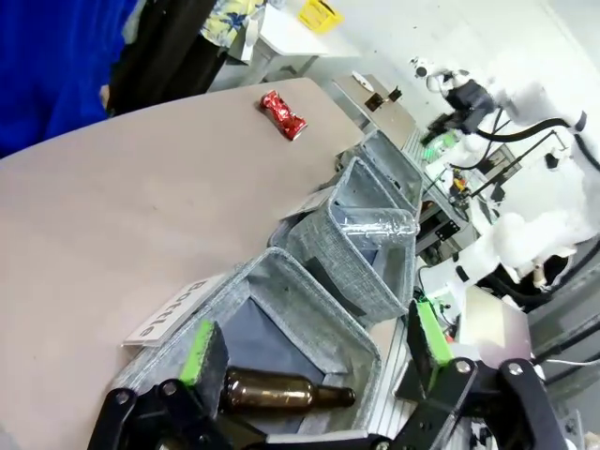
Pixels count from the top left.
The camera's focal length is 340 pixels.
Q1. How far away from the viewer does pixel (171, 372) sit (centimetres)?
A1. 31 cm

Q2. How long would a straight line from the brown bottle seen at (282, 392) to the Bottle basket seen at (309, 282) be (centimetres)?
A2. 15 cm

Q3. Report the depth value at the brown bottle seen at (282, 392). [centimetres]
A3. 33 cm

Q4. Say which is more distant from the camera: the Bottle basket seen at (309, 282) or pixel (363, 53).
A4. pixel (363, 53)

